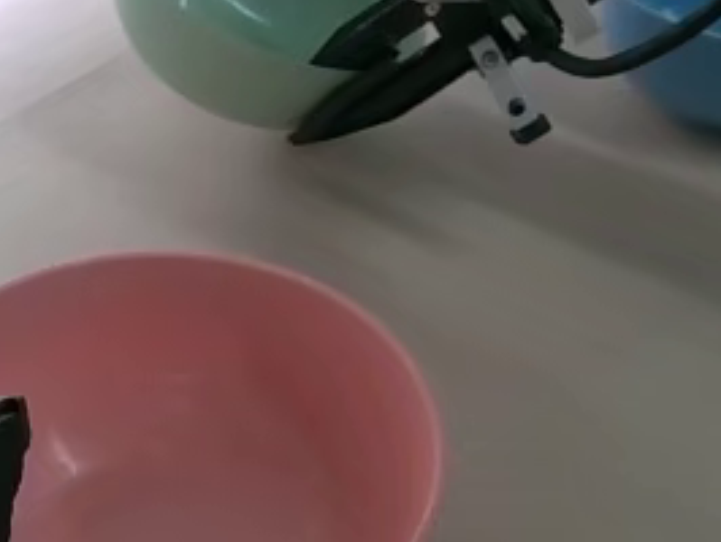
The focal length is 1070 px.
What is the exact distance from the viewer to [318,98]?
0.399 meters

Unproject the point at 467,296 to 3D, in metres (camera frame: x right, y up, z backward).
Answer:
(0.036, -0.009, -0.364)

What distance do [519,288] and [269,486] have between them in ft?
0.417

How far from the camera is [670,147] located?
452 mm

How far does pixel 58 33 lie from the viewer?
50.2 cm

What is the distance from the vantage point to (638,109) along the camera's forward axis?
47.4cm

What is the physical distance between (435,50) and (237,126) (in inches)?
4.00

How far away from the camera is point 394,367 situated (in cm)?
25.6

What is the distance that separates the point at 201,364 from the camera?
0.946 ft

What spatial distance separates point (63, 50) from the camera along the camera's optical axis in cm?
49.1

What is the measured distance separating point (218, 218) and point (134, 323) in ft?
0.374

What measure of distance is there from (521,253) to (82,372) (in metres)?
0.172

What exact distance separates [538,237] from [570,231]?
14mm

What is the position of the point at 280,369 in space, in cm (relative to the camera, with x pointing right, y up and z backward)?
(-2.1, -2.7, -28.4)

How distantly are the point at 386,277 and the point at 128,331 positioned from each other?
0.369 ft

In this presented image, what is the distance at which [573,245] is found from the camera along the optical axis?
393 mm

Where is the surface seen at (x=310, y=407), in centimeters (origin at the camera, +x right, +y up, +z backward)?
(-1.3, -3.7, -28.2)

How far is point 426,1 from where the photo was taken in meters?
0.347
